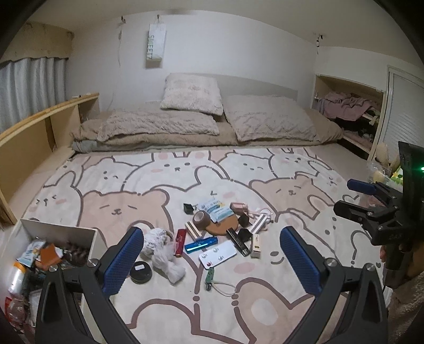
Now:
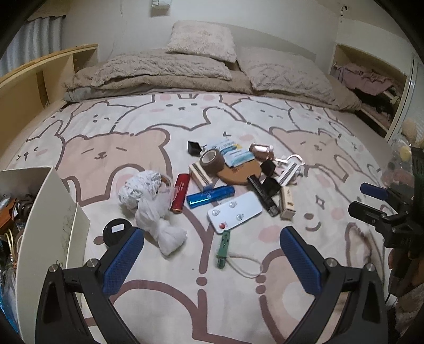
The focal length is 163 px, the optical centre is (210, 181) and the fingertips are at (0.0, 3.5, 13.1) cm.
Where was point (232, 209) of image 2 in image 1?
[215, 253]
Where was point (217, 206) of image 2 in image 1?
[205, 251]
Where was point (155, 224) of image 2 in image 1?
[166, 264]
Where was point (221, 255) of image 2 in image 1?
[209, 282]
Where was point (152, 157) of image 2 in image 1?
[157, 215]
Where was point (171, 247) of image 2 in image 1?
[176, 278]
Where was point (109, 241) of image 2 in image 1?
[134, 277]
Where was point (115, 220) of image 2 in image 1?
[137, 262]
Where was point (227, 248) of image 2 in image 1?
[212, 278]
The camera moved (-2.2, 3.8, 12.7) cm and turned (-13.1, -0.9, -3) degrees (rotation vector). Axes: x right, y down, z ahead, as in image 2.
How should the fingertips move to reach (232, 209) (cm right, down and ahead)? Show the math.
In image 1: (215, 253)
Lens distortion: small
Corrected for the turn = (215, 253) rotated by (13.1, 0.9, 3) degrees = (215, 212)
Parallax in x = 215 - 232 = -17 px
Pixels from centre = 215 - 210 = 5 px
Depth = (focal length × move right - pixels from centre × move ahead) / parallax = (163 × (-2.2) - 5 × 12.7) / (-17) = (-358.6 - 63.5) / (-17) = -422.1 / (-17) = 24.8 cm
Right of the camera ≈ 3.5 cm
Down from the camera ≈ 4.4 cm
From the fingertips = (right, down, depth) - fingertips = (3.5, 4.4, 24.8) - (0.0, 3.5, 13.1) = (3.5, 0.9, 11.7) cm
Between the fingers? no
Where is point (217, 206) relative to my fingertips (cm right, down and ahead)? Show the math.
In image 1: (205, 251)
Lens distortion: small
Corrected for the turn = (205, 251) rotated by (13.1, 0.9, 3) degrees = (205, 210)
Parallax in x = 205 - 217 = -12 px
Pixels from centre = 205 - 210 = -5 px
Depth = (focal length × move right - pixels from centre × move ahead) / parallax = (163 × (-2.2) - (-5) × 12.7) / (-12) = (-358.6 - (-63.5)) / (-12) = -295.1 / (-12) = 24.6 cm
Right of the camera = (x - centre x) × depth / focal length = (217 - 210) × 24.6 / 163 = 1.1 cm
Down from the camera = (y - centre y) × depth / focal length = (206 - 181) × 24.6 / 163 = 3.8 cm
From the fingertips = (right, down, depth) - fingertips = (1.1, 3.8, 24.6) - (0.0, 3.5, 13.1) = (1.1, 0.3, 11.5) cm
Between the fingers? no
